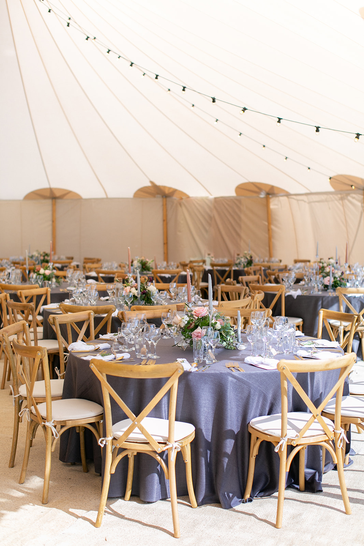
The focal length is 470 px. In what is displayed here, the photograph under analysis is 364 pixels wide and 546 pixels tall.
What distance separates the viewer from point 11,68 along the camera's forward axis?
877cm

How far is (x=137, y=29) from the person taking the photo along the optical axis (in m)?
7.61

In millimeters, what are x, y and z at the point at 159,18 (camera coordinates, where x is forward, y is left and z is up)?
(7168, 338, 3875)

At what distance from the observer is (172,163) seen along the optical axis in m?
11.9

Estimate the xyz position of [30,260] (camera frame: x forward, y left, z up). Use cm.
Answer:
(1174, 379, 30)

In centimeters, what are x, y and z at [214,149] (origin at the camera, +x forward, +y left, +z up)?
(1077, -75, 284)

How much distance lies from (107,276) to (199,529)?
7.98 metres

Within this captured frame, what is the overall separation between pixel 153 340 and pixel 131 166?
961cm

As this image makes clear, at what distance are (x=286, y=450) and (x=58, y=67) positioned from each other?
8.49 meters

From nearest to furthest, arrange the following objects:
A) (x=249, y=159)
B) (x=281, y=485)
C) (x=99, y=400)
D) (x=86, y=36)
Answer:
(x=281, y=485) < (x=99, y=400) < (x=86, y=36) < (x=249, y=159)

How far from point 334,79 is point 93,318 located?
523 centimetres

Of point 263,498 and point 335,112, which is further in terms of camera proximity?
point 335,112

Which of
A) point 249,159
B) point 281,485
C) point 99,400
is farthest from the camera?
point 249,159

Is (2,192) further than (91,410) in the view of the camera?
Yes

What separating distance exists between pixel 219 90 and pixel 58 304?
16.8ft

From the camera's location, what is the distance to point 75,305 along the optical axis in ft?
16.5

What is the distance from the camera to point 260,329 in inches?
126

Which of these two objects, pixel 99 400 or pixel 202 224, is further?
pixel 202 224

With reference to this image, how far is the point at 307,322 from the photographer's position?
21.2 ft

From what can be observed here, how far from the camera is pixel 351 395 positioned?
10.8 ft

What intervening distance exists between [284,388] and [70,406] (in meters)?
1.39

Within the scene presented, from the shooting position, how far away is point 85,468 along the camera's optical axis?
3.27 m

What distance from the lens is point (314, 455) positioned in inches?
117
